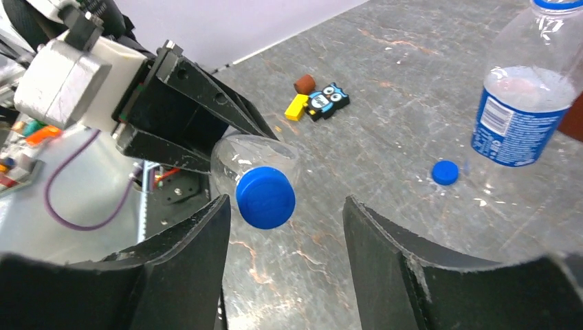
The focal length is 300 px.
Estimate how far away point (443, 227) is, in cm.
33.7
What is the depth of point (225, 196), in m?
0.14
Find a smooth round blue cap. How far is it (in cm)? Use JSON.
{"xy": [265, 197], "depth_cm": 14.9}
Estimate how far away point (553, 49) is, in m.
0.20
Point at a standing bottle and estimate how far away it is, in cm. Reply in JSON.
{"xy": [519, 110], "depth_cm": 23.4}
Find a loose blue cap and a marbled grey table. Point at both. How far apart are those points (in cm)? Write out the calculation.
Loose blue cap: pixel (445, 172), depth ≈ 36.2 cm
Marbled grey table: pixel (385, 103), depth ≈ 47.0 cm
Gap across the image ≈ 11.4 cm
Depth gap = 47.0 - 36.2 = 10.8 cm
Straight-line distance = √(gap across the image² + depth gap²) = √(11.4² + 10.8²) = 15.7 cm
